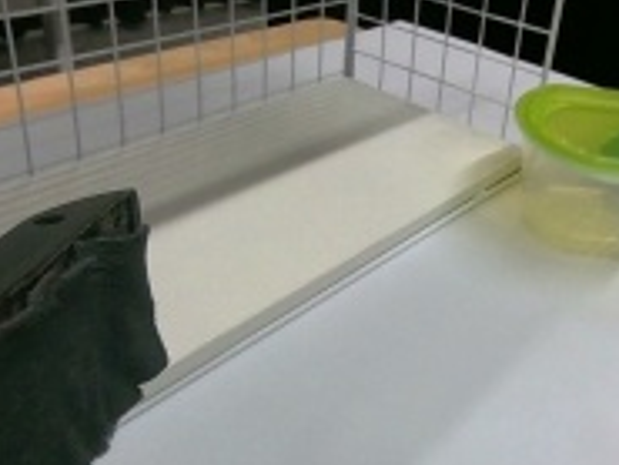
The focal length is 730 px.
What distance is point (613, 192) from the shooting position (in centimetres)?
33.9

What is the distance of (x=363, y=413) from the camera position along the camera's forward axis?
0.900 feet

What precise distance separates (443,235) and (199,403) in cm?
16.0

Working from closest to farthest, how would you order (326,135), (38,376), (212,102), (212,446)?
(38,376) → (212,446) → (326,135) → (212,102)

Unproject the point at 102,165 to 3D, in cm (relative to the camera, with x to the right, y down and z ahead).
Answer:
(-10.4, -3.5, 39.4)

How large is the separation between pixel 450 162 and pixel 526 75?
21.6 centimetres

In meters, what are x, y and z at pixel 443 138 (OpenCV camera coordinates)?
(0.084, -0.058, 0.442)

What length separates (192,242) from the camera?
1.113 ft

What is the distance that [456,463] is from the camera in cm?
25.4

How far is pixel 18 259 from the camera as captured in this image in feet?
0.261

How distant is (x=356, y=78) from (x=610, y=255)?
23.1 centimetres

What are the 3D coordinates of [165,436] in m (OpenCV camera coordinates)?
(-0.048, 0.070, 0.265)

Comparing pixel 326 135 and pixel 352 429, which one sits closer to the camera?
pixel 352 429

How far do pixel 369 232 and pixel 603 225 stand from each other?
0.120m

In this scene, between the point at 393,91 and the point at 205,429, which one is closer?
the point at 205,429

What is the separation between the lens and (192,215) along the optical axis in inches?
14.10

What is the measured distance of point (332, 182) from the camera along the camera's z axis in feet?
1.283

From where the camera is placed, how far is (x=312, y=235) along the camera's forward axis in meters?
0.349

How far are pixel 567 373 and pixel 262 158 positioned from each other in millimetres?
201

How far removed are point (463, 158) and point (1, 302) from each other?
0.372 meters

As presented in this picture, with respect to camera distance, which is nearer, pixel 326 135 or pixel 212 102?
pixel 326 135

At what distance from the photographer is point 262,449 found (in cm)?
26.0

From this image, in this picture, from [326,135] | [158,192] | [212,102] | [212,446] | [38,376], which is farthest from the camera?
[212,102]
